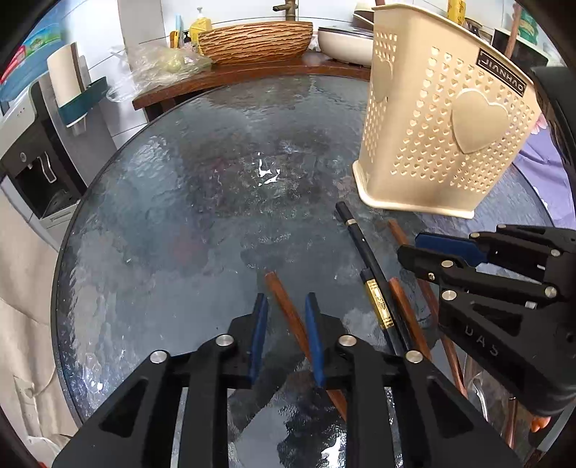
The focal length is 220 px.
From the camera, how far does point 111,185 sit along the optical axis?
0.663ft

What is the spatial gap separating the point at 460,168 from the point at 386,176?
0.064 m

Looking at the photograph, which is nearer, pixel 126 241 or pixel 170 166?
pixel 126 241

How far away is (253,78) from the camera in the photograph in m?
0.479

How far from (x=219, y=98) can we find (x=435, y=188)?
37.1cm

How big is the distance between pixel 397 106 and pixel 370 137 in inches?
1.91

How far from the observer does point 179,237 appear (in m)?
0.160

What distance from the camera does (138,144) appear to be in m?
0.250

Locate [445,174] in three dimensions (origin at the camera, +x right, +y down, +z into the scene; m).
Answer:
(0.121, -0.053, 0.133)

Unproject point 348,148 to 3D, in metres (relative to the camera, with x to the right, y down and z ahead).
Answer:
(0.067, -0.104, 0.222)

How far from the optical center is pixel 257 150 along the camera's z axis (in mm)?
219

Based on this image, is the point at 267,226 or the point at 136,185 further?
the point at 136,185

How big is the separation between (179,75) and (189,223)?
617mm

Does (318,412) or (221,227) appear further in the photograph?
(221,227)

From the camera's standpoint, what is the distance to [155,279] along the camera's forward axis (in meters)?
0.139

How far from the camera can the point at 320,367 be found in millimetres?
67

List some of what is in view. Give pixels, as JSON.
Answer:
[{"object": "water dispenser", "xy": [32, 162]}, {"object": "gold band", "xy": [374, 305]}, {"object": "round glass table", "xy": [180, 216]}, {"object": "woven bowl", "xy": [256, 39]}, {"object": "plastic bag", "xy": [158, 65]}]

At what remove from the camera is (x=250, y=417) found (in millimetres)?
94
